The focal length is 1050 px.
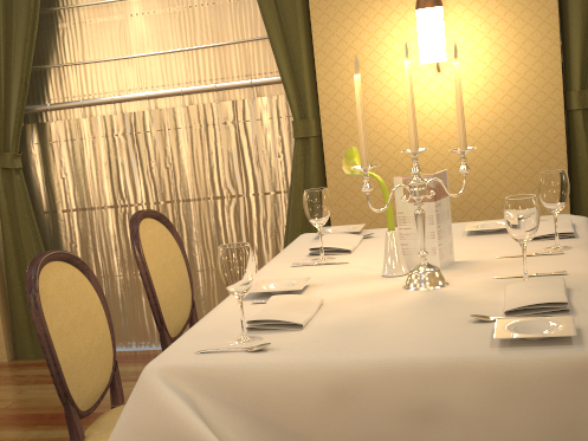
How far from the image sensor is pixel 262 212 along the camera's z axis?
5.31 meters

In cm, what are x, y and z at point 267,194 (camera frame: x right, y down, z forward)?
(-13, -13, 530)

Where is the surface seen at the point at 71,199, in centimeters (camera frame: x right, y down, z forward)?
(-119, -11, 553)

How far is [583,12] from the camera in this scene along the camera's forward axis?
471cm

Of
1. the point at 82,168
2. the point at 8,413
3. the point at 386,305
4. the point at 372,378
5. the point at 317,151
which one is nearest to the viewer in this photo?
the point at 372,378

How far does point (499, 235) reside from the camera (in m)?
3.49

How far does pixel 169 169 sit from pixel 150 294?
2061mm

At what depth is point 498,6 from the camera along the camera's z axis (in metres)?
4.77

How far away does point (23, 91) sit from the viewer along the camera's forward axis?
5340mm

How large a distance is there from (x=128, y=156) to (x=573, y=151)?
218 centimetres

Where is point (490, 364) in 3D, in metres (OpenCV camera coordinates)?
(0.39, 0.29, 2.14)

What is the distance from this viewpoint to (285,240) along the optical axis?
17.1ft

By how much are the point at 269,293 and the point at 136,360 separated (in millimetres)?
2547

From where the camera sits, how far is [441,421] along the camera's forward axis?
2.17 meters

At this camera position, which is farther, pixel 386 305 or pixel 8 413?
pixel 8 413

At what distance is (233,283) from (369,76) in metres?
2.70

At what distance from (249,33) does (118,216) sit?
1167 millimetres

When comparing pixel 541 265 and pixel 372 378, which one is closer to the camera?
pixel 372 378

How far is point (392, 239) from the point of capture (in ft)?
9.86

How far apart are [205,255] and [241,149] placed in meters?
0.59

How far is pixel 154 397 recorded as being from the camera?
7.38 feet

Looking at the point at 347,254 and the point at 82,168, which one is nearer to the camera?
the point at 347,254

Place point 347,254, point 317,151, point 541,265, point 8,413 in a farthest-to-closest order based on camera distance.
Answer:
1. point 317,151
2. point 8,413
3. point 347,254
4. point 541,265
